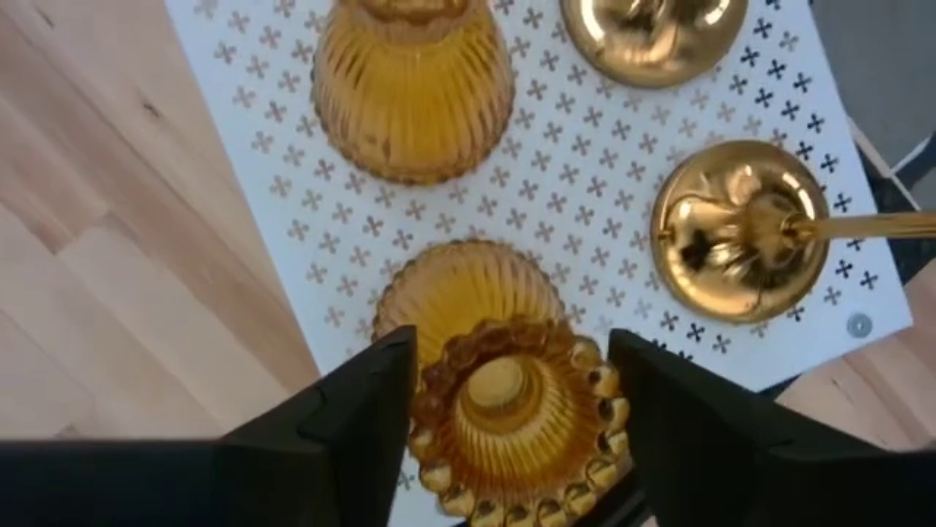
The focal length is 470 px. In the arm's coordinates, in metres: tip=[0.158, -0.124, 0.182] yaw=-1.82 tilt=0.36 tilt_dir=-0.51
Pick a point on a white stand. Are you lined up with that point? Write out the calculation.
White stand: at (293, 220)
Spot straight below the gripper: (514, 344)
Gap right in the picture ≈ -0.065 m
Gap up in the picture ≈ 0.032 m
Picture right, in the arm's axes = (cos(yaw), sin(yaw)) = (cos(-1.82), sin(-1.82)) = (-0.247, -0.969)
Picture up, in the arm's axes = (-sin(yaw), cos(yaw)) = (0.969, -0.247)
Move = gap right * picture right + gap up * picture up = -0.065 * (-0.247, -0.969) + 0.032 * (0.969, -0.247) = (0.047, 0.055) m
New position = tip + move = (0.158, -0.124) + (0.047, 0.055) = (0.205, -0.069) m
Length of the move = sqrt(0.047^2 + 0.055^2) = 0.072 m
Lined up (within 0.02 m)? 0.072 >= 0.02, so no
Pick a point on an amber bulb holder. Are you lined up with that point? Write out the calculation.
Amber bulb holder: at (490, 388)
Spot straight below the gripper: (514, 344)
Gap right in the picture ≈ -0.006 m
Gap up in the picture ≈ -0.011 m
Picture right, in the arm's axes = (cos(yaw), sin(yaw)) = (cos(-1.82), sin(-1.82)) = (-0.247, -0.969)
Picture up, in the arm's axes = (-sin(yaw), cos(yaw)) = (0.969, -0.247)
Move = gap right * picture right + gap up * picture up = -0.006 * (-0.247, -0.969) + (-0.011) * (0.969, -0.247) = (-0.009, 0.009) m
New position = tip + move = (0.158, -0.124) + (-0.009, 0.009) = (0.149, -0.115) m
Length of the move = sqrt((-0.009)^2 + 0.009^2) = 0.013 m
Lined up (within 0.02 m)? 0.013 < 0.02, so yes
